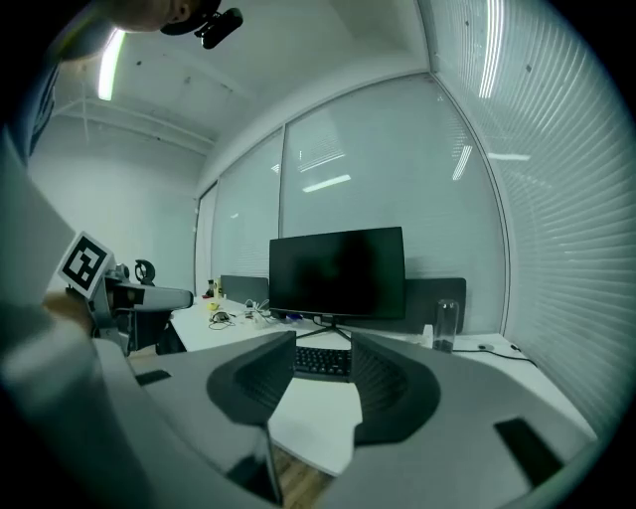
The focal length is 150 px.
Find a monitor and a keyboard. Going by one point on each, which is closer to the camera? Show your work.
Monitor: pixel (345, 272), depth ≈ 59.1 cm
Keyboard: pixel (323, 365), depth ≈ 38.0 cm
Compare the depths: 38.0 < 59.1
Closer: keyboard
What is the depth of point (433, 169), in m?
0.545
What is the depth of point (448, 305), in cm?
34.2
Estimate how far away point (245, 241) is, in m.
1.237
